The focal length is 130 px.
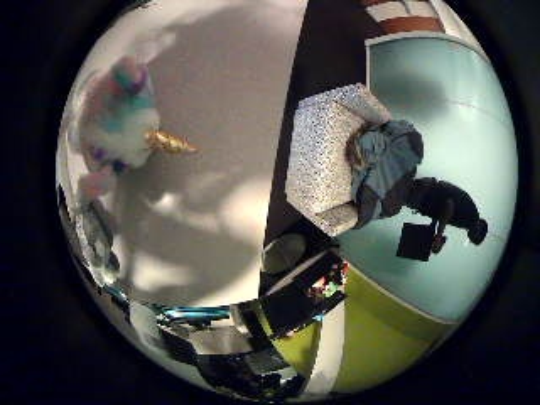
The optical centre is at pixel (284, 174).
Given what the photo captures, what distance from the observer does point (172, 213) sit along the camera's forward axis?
106 millimetres

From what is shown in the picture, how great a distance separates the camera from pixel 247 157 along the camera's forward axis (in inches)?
5.41

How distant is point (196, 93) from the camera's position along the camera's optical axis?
0.094 metres

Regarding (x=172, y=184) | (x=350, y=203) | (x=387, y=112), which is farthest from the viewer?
(x=350, y=203)

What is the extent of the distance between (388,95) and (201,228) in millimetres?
2123

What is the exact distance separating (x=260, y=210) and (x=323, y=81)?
1.336 m

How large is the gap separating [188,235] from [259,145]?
0.462 feet

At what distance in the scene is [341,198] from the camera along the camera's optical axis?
82.4 cm

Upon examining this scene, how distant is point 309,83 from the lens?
3.169 feet

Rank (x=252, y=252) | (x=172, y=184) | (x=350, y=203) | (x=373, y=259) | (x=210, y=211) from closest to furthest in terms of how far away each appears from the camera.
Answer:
(x=172, y=184) < (x=210, y=211) < (x=252, y=252) < (x=350, y=203) < (x=373, y=259)

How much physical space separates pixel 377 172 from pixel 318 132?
0.529 metres

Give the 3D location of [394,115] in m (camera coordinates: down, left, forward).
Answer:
(-0.722, -1.369, 1.179)

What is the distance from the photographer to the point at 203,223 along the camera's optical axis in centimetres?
12.6

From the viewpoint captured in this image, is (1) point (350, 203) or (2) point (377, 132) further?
(1) point (350, 203)

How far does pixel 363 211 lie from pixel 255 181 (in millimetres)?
842

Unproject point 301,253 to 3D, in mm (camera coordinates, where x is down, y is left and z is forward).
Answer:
(1064, -202, 1465)

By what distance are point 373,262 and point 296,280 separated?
1391mm

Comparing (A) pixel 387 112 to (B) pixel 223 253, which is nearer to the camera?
(B) pixel 223 253

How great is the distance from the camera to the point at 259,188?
0.153m

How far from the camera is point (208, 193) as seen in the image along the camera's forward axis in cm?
12.4

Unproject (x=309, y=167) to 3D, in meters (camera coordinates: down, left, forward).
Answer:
(-0.029, -0.144, 0.751)

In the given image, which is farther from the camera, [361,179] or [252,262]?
[361,179]

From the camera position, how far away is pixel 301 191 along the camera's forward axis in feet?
2.735
